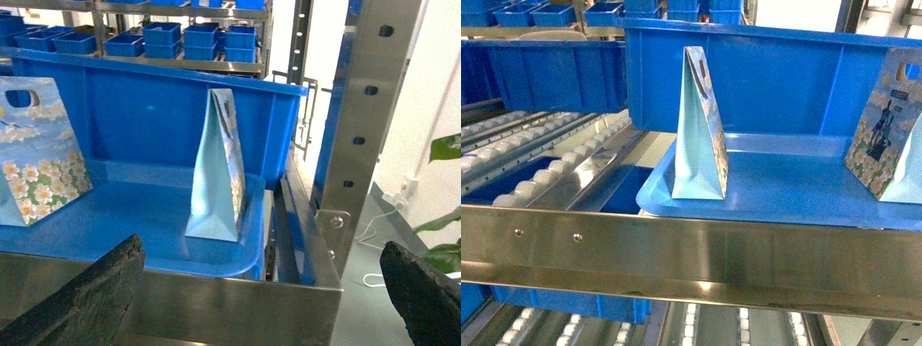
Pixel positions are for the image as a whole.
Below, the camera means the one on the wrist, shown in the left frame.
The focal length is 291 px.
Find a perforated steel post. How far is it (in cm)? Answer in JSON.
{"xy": [360, 108], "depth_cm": 27.2}
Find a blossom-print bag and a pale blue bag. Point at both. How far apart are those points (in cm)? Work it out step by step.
Blossom-print bag: pixel (36, 154), depth ≈ 32.3 cm
Pale blue bag: pixel (217, 174), depth ≈ 29.6 cm
Difference across the image ≈ 20.7 cm
Depth difference = 32.3 − 29.6 = 2.7 cm
Distance = √(difference across the image² + depth difference²) = √(20.7² + 2.7²) = 20.9 cm
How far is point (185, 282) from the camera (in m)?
0.23
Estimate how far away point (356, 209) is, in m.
0.32
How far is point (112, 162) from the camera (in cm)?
45.6
